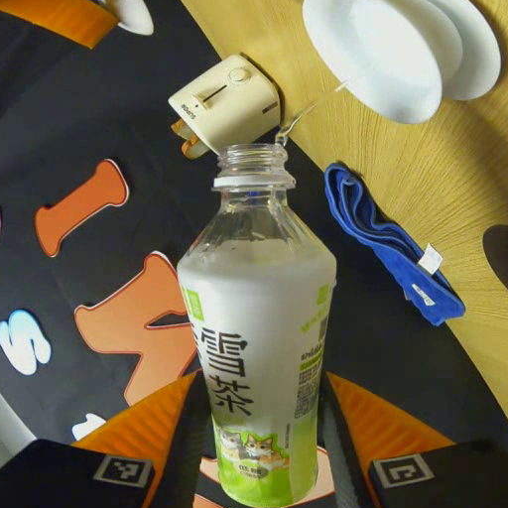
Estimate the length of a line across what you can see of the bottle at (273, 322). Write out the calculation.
Actual span ≈ 4.3 cm
Edge pixels: (196, 338), (328, 311)
Span in the image = sqrt((328 - 196)^2 + (338 - 311)^2) = 135 px
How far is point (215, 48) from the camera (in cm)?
55.3
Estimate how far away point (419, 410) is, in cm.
50.4
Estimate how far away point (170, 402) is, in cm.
10.4
